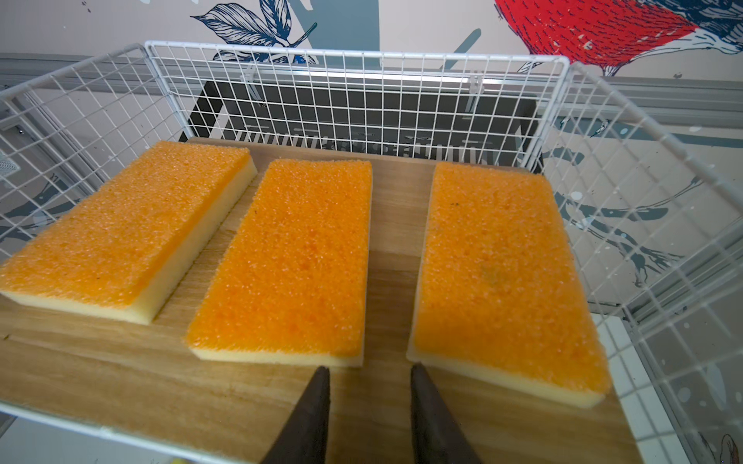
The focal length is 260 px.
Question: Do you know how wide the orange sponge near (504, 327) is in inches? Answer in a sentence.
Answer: That'd be about 2.7 inches.

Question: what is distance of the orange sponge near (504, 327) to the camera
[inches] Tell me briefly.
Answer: Somewhere near 4.0 inches.

